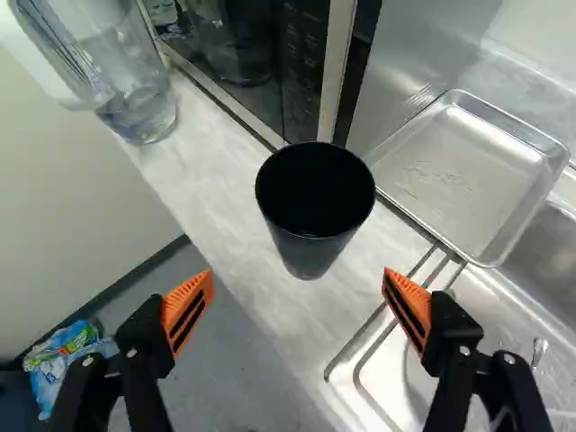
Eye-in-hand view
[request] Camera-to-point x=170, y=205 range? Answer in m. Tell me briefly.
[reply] Around 0.349 m.
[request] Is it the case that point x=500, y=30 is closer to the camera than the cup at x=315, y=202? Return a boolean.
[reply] False
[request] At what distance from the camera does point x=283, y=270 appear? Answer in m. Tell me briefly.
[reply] The camera is 0.299 m from point x=283, y=270.
